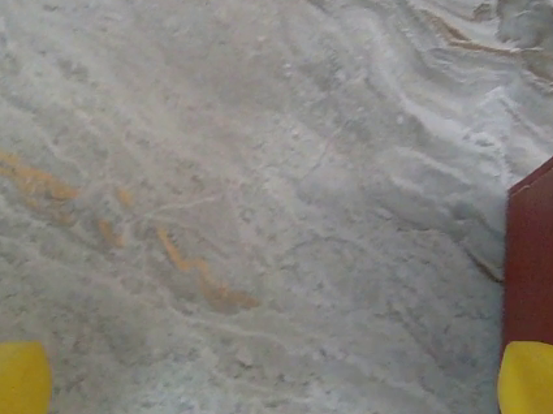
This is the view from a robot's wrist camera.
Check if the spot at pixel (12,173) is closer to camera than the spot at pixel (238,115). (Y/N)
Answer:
Y
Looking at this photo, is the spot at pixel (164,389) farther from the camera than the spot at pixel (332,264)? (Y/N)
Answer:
N
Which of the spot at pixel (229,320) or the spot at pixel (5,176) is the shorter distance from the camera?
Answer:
the spot at pixel (5,176)
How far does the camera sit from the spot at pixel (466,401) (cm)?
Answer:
16.6 cm
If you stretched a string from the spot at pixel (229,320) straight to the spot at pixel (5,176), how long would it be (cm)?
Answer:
6.5 cm
